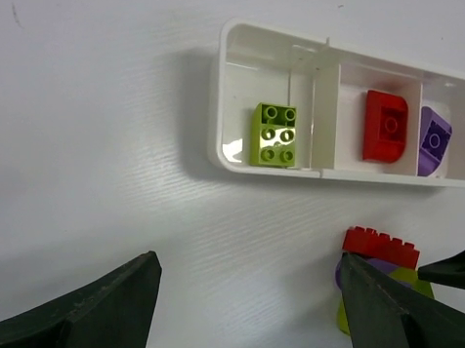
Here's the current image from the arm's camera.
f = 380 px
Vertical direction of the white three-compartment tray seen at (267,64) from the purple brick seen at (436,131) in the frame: up
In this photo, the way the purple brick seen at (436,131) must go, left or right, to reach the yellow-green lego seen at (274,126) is left.
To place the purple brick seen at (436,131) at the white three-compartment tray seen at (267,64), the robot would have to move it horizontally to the left in the image.
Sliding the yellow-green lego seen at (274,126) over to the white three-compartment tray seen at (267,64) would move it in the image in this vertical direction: up.
